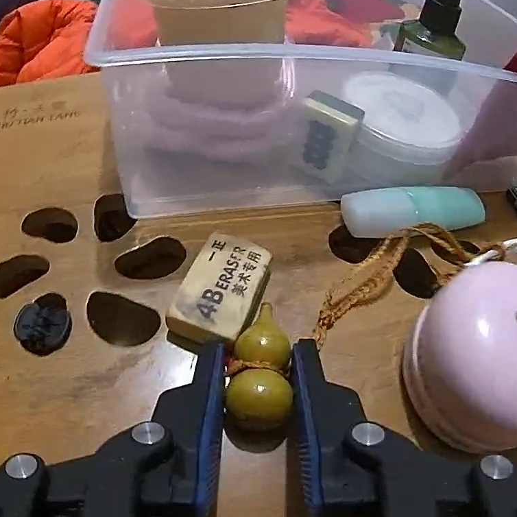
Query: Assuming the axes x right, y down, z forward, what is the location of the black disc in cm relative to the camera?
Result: (-7.4, 2.7, 12.8)
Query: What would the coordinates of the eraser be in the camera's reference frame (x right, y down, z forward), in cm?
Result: (-1.3, 1.3, 13.5)
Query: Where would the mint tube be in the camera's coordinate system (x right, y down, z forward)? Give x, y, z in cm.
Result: (6.3, -1.5, 16.7)
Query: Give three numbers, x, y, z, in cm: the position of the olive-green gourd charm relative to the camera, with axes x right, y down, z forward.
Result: (0.0, 4.1, 10.8)
